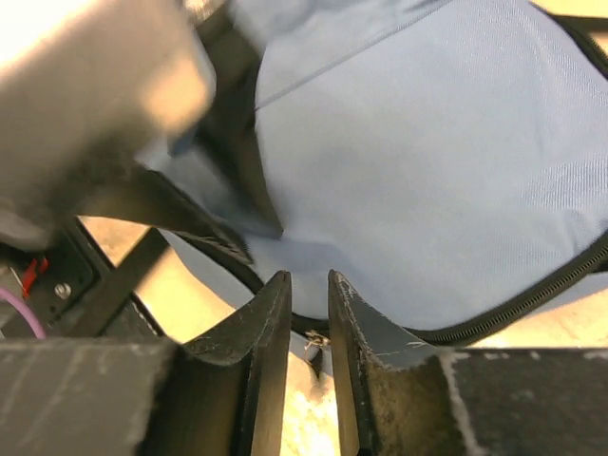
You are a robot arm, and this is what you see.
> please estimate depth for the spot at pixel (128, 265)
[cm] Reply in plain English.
Seen from the camera, the spot at pixel (128, 265) lies at a depth of 38.0 cm.
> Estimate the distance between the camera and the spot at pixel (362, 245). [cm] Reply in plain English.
The z-distance from the camera to the spot at pixel (362, 245) is 21.7 cm.
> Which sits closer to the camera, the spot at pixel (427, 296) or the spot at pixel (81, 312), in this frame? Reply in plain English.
Of the two, the spot at pixel (427, 296) and the spot at pixel (81, 312), the one nearest the camera is the spot at pixel (427, 296).
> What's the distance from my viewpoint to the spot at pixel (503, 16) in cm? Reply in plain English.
From the look of it, the spot at pixel (503, 16) is 22.0 cm from the camera.
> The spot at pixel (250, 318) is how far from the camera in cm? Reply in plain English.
The distance from the camera to the spot at pixel (250, 318) is 9.4 cm.
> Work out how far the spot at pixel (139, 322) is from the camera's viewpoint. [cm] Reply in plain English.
The spot at pixel (139, 322) sits 36.0 cm from the camera.
